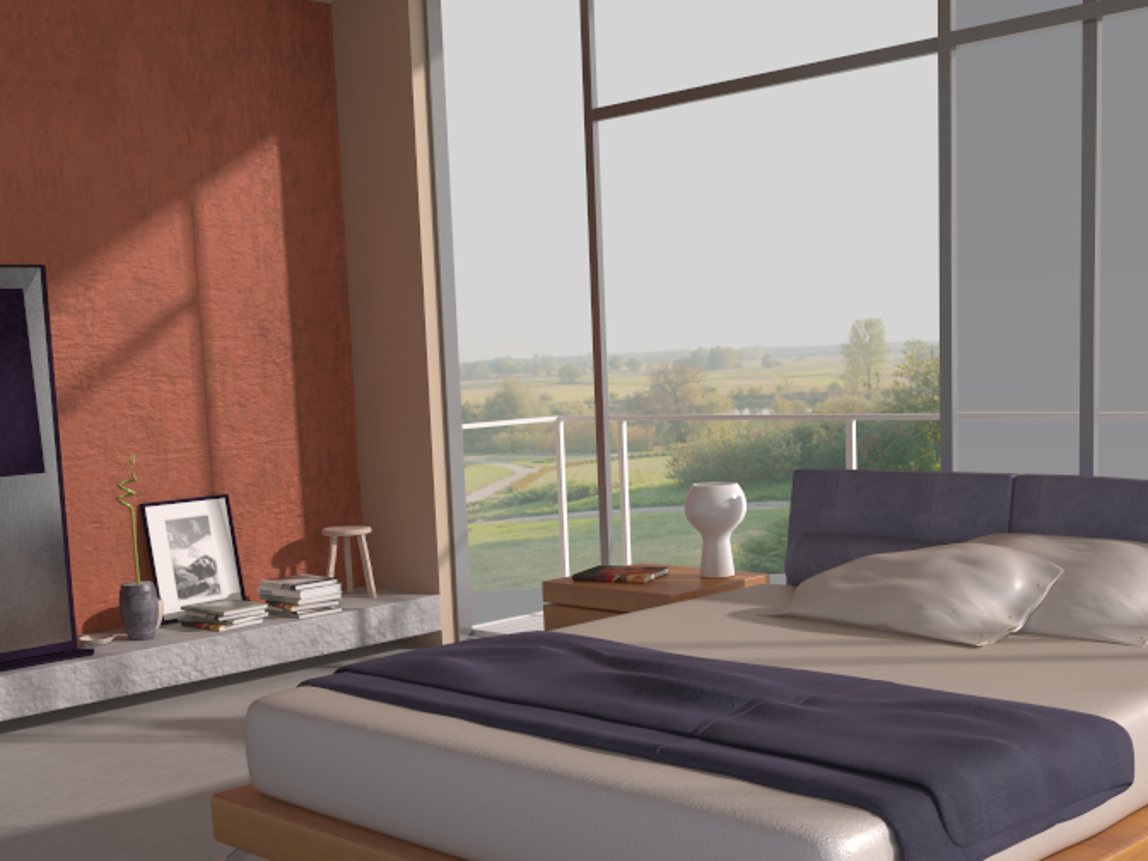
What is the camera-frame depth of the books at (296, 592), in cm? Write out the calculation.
Opposite edges: (258, 592), (342, 590)
Actual span across the line of sight ≈ 38.9 cm
Apparent span = √((342 − 258)² + (592 − 590)²) = 84 px
Focal length ≈ 1510 px
Depth = focal length × actual span ÷ apparent span = 1510 × 38.9 ÷ 84 = 699.3 cm
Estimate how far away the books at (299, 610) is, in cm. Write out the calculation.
Opposite edges: (266, 611), (341, 610)
Actual span across the line of sight ≈ 35.1 cm
Apparent span = √((341 − 266)² + (611 − 610)²) = 75 px
Depth = focal length × actual span ÷ apparent span = 1510 × 35.1 ÷ 75 = 706.7 cm
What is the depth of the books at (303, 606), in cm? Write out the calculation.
Opposite edges: (266, 607), (340, 606)
Actual span across the line of sight ≈ 34.4 cm
Apparent span = √((340 − 266)² + (607 − 606)²) = 74 px
Depth = focal length × actual span ÷ apparent span = 1510 × 34.4 ÷ 74 = 701.9 cm
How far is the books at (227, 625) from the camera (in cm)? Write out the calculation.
Opposite edges: (179, 625), (263, 620)
Actual span across the line of sight ≈ 37.8 cm
Apparent span = √((263 − 179)² + (625 − 620)²) = 84 px
Depth = focal length × actual span ÷ apparent span = 1510 × 37.8 ÷ 84 = 679.5 cm
